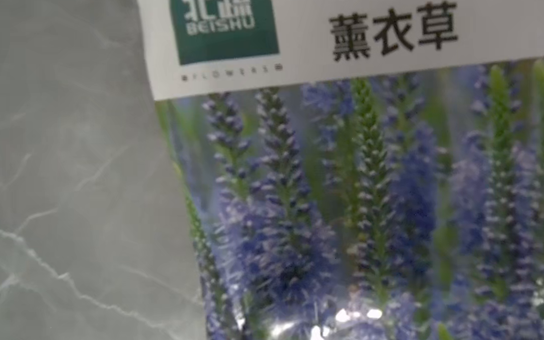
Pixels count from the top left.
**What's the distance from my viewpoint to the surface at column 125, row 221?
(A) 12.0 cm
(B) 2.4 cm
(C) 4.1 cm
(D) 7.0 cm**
(A) 12.0 cm

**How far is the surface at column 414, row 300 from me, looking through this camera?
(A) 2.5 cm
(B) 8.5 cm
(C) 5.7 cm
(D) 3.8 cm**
(B) 8.5 cm

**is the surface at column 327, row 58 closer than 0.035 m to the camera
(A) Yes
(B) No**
(B) No

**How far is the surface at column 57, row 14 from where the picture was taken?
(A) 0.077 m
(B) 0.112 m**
(B) 0.112 m

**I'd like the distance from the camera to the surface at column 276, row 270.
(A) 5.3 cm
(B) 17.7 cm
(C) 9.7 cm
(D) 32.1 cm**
(C) 9.7 cm

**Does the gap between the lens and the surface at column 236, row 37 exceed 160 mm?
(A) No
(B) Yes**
(A) No

